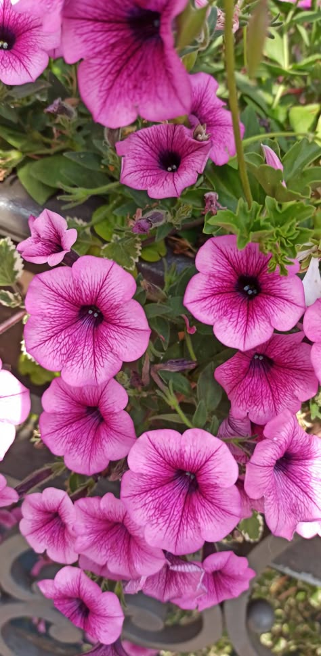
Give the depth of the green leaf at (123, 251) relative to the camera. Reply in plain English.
Roughly 40.8 cm from the viewpoint.

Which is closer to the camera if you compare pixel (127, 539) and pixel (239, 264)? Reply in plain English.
Should be pixel (239, 264).

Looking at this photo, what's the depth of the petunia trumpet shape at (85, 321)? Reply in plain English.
It's 39.5 cm away.

